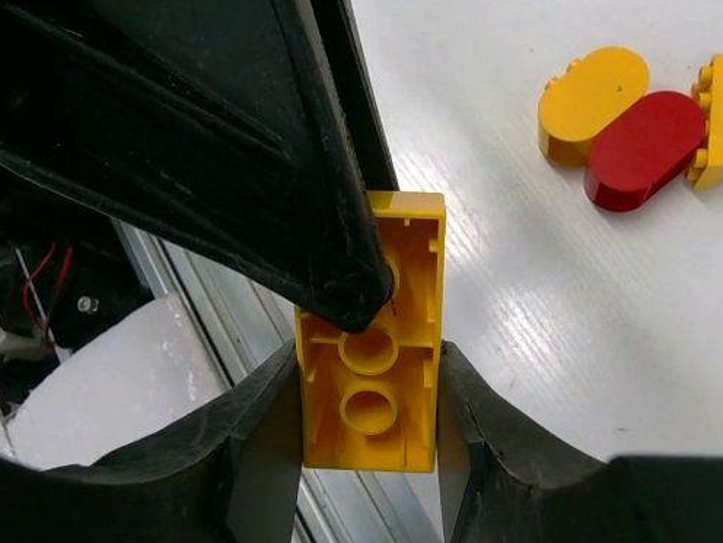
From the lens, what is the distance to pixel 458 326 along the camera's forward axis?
0.318 meters

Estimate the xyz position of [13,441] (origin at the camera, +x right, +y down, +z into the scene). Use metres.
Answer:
(-0.225, 0.110, 0.379)

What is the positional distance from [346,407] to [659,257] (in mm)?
237

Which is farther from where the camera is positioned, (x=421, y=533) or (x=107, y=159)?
(x=421, y=533)

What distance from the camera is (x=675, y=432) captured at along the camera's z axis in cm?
27.3

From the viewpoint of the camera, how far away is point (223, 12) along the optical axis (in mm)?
98

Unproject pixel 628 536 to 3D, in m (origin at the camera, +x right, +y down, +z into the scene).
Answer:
(0.016, 0.016, 0.033)

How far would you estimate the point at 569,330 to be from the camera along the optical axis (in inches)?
11.83

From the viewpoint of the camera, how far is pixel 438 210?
11.5 centimetres

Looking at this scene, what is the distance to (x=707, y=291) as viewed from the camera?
0.937 feet

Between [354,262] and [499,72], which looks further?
[499,72]

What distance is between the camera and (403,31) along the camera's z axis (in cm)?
37.9

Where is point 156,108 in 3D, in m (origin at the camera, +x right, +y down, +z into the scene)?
(-0.037, -0.029, 0.105)

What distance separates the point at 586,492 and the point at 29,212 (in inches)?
15.62

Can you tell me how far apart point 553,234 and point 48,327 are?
0.328m

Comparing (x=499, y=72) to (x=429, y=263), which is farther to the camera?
(x=499, y=72)

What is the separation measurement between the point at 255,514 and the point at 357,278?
46 millimetres

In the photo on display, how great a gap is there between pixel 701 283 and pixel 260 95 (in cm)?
27.2

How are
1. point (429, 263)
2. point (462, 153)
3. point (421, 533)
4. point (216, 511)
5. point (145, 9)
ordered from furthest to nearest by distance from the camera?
point (462, 153) → point (421, 533) → point (429, 263) → point (145, 9) → point (216, 511)

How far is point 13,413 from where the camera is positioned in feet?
1.262

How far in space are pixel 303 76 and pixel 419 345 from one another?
2.32 inches

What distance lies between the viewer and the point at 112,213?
10.6 cm

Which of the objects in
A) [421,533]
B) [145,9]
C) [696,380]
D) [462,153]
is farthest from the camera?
[462,153]
